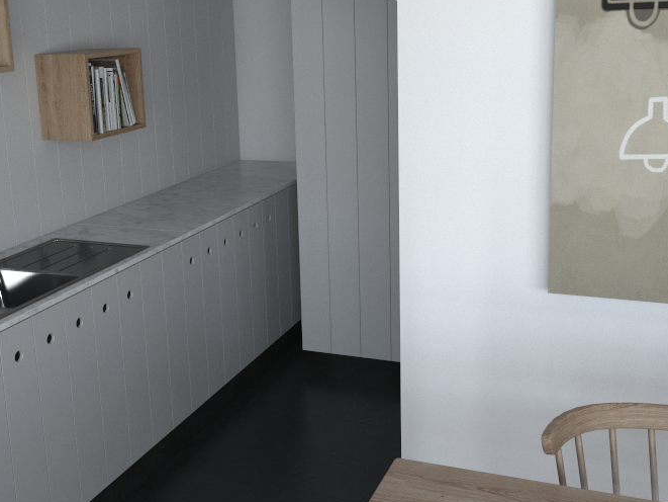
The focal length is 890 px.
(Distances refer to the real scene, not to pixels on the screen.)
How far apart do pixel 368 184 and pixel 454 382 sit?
144 cm

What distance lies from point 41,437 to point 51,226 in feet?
3.65

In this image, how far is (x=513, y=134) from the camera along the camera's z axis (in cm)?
261

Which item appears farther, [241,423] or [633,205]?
[241,423]

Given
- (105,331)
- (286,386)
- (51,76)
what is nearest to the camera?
(105,331)

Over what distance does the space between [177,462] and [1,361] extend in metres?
1.17

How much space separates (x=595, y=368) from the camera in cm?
272

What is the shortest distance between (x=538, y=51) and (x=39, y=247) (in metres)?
2.05

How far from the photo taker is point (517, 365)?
280 cm

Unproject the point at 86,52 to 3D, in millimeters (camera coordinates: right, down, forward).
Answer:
(-1009, -806, 3554)

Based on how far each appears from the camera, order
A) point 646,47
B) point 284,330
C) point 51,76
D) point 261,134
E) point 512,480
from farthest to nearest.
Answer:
point 261,134, point 284,330, point 51,76, point 646,47, point 512,480

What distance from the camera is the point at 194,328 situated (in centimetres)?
375

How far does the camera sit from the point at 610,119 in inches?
96.6

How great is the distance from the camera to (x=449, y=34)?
2.60 m

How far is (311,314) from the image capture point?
4394 mm

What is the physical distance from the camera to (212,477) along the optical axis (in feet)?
11.5

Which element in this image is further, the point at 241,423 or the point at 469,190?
the point at 241,423

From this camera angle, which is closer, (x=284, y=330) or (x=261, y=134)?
(x=284, y=330)

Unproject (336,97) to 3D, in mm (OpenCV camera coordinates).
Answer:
(7, -700, 4053)

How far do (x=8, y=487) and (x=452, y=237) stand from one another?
1.55 metres

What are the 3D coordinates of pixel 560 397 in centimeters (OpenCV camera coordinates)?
(69, 44, 278)

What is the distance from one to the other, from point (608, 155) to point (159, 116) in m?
2.55

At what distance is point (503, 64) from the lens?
257cm
